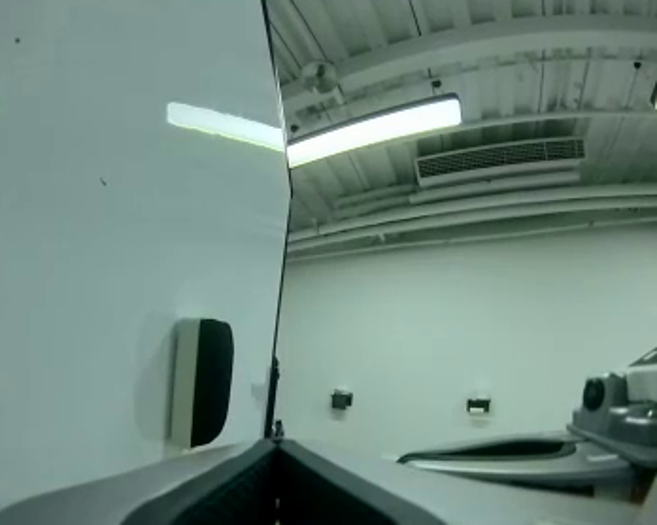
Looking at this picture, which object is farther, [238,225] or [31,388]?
[238,225]

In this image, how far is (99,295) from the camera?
0.119 meters

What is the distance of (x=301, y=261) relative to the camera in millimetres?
3022

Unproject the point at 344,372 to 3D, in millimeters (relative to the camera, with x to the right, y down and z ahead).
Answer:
(157, 954, 2367)

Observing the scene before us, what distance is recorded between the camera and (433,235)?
100.71 inches

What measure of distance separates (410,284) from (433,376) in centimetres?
81.0

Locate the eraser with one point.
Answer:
(201, 382)

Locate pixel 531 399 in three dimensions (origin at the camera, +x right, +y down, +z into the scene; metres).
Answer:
(1.550, 0.949, 1.796)

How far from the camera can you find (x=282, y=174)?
28.54 inches

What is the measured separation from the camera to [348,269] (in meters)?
2.799

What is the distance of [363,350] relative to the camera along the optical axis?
7.884ft

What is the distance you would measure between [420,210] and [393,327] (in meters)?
0.981

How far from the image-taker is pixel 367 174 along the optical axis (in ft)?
7.810

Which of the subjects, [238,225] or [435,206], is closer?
[238,225]

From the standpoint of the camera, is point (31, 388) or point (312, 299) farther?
point (312, 299)

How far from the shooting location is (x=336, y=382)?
7.710 feet

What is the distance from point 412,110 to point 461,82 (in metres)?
0.485

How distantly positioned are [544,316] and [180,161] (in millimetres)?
2618
